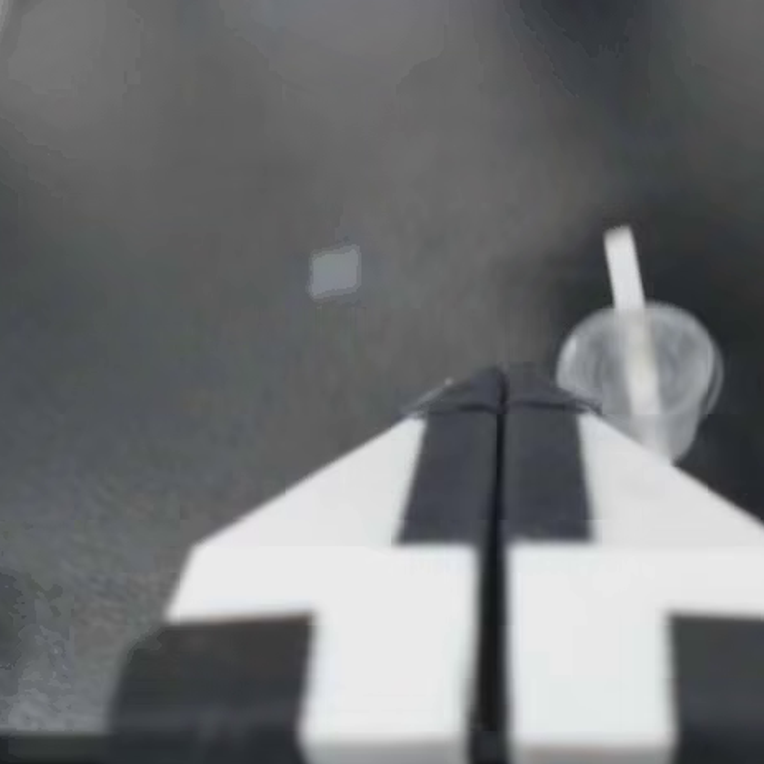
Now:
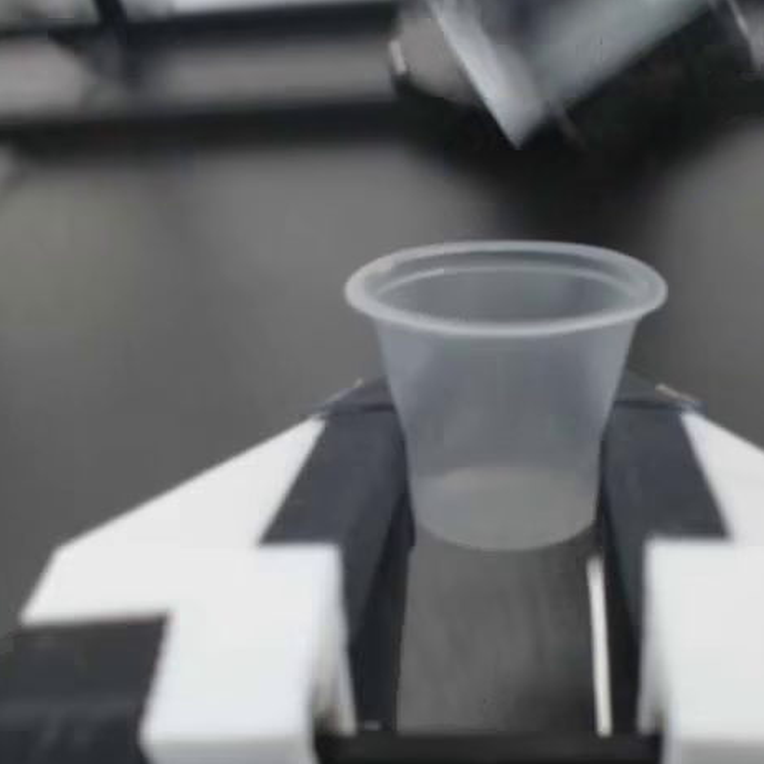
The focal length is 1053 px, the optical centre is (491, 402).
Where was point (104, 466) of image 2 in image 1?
[183, 234]
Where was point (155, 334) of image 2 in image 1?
[195, 108]
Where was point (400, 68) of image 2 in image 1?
out of view
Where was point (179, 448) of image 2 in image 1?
[242, 208]
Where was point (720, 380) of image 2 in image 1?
[711, 60]
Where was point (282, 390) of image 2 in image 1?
[320, 140]
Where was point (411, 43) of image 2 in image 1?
out of view
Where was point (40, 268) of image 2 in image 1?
[74, 64]
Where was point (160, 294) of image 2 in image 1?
[190, 70]
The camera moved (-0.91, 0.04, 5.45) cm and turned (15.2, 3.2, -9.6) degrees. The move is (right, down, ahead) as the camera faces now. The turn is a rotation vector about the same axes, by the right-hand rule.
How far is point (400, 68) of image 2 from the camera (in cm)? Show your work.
In image 1: out of view, so can't triangulate
Depth ≈ 60.6 cm
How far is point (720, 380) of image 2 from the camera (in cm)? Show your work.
In image 1: (711, 60)
Lens distortion: small
Without the rotation = (711, 60) rotated by (-15.2, -3.2, 9.6) degrees = (670, 385)
Shift in x = 670 - 720 = -50 px
Pixels from centre = 670 - 491 = 179 px
Depth = (focal length × move right - pixels from centre × move ahead) / shift = (1053 × (-0.91) - 179 × 5.45) / (-50) = (-958.23 - 975.55) / (-50) = -1933.78 / (-50) = 38.7 cm
